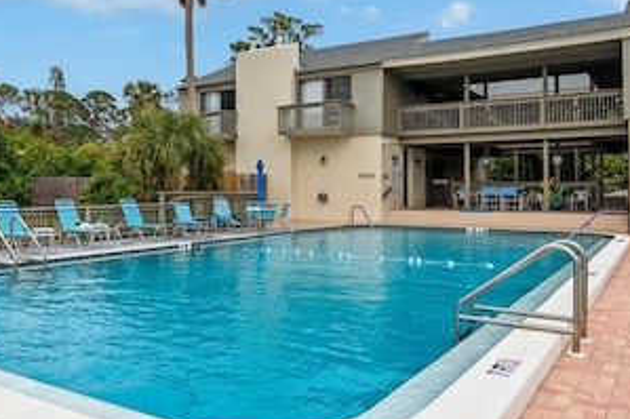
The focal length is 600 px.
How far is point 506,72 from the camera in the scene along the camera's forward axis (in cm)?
2211

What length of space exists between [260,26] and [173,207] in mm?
23834

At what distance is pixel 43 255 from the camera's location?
9946 millimetres

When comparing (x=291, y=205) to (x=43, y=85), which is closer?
(x=291, y=205)

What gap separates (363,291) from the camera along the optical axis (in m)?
8.57

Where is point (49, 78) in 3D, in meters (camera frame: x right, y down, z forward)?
(-25.20, -12.39, 54.10)

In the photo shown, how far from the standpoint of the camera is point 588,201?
845 inches

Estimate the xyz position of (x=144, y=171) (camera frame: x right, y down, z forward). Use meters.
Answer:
(-5.23, -1.17, 17.75)

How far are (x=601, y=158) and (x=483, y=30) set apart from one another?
22.3 ft

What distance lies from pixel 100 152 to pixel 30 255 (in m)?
17.2

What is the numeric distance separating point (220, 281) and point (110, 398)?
4.97m

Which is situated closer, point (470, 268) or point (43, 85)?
point (470, 268)

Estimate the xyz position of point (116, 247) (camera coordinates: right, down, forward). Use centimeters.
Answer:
(-404, 76, 1186)

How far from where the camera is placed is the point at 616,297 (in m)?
7.54

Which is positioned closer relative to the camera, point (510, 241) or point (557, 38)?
point (510, 241)

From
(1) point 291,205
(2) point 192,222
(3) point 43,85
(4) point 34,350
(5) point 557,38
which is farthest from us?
(3) point 43,85

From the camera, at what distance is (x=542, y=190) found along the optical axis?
21.4m

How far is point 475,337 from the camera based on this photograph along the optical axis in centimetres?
534

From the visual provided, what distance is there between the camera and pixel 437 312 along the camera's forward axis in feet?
24.1

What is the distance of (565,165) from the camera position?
24.0 meters

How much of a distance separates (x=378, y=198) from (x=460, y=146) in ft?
22.6

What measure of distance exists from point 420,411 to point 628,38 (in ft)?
56.7

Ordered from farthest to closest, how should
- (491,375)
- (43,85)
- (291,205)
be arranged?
(43,85) > (291,205) > (491,375)
